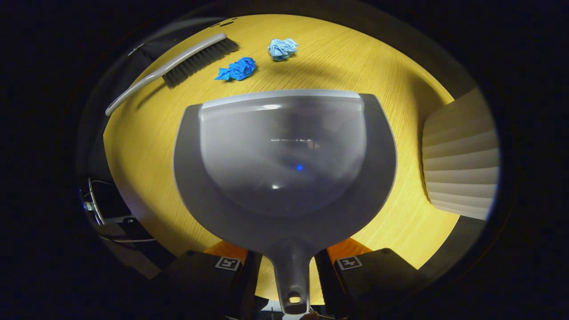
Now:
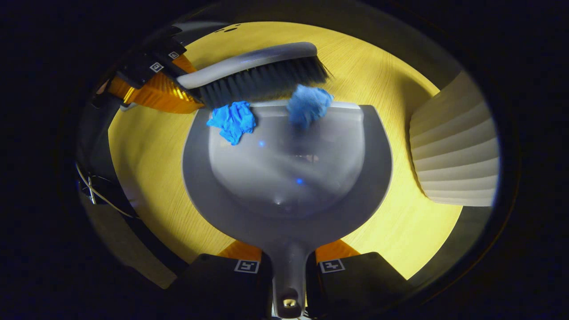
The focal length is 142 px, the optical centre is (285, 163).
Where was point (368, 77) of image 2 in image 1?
[381, 77]
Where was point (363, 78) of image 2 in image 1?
[376, 77]
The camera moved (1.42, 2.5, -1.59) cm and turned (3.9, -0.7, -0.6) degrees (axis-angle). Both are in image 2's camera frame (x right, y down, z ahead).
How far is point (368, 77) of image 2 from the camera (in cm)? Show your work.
In image 1: (381, 77)
Lens distortion: too large to triangulate
Depth ~ 17.7 cm
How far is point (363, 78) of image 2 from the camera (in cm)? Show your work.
In image 1: (376, 77)
Lens distortion: too large to triangulate
Depth ~ 17.7 cm
